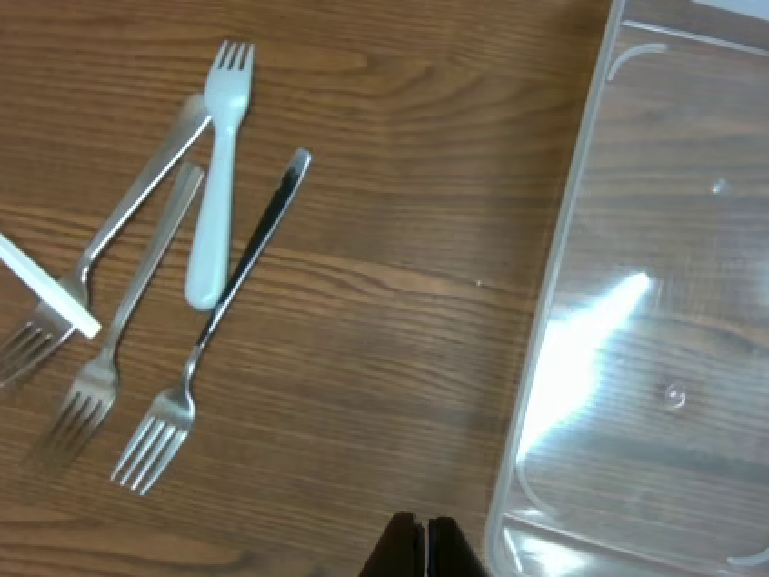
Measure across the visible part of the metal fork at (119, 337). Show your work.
Physical size ≈ 16.7 cm
Edge pixels: (51, 467), (197, 190)
Apparent size = √((197 - 51)² + (467 - 190)²) = 313 px
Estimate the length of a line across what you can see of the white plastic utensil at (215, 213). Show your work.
Physical size ≈ 15.8 cm
Edge pixels: (206, 310), (232, 42)
Apparent size = √((232 - 206)² + (310 - 42)²) = 269 px
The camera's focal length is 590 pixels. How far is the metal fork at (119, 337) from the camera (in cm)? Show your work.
Depth = focal length · physical size / apparent size = 590 · 16.7 / 313 = 31.5 cm
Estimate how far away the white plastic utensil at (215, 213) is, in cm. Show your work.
Depth = focal length · physical size / apparent size = 590 · 15.8 / 269 = 34.7 cm
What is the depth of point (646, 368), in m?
0.31
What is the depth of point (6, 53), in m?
0.34
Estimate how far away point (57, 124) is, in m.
0.34
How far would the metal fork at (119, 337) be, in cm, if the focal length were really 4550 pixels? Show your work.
Depth = focal length · physical size / apparent size = 4550 · 16.7 / 313 = 242.8 cm
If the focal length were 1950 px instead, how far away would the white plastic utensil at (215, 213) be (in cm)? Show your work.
Depth = focal length · physical size / apparent size = 1950 · 15.8 / 269 = 114.5 cm
